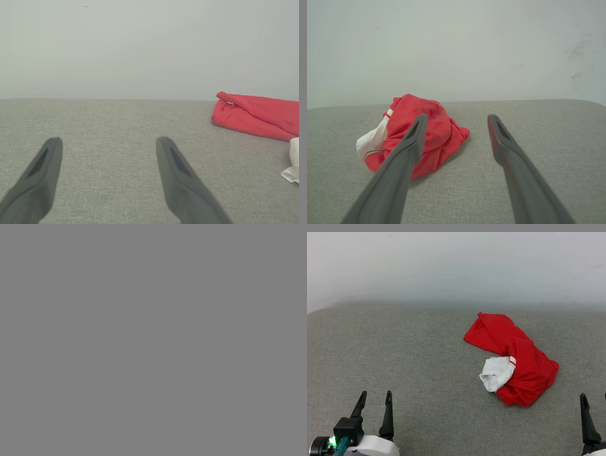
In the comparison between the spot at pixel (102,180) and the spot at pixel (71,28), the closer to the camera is the spot at pixel (102,180).
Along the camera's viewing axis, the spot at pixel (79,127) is 361 millimeters out.
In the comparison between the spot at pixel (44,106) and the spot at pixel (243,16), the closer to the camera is the spot at pixel (44,106).
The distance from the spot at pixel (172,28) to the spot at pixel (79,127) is 364 millimeters.
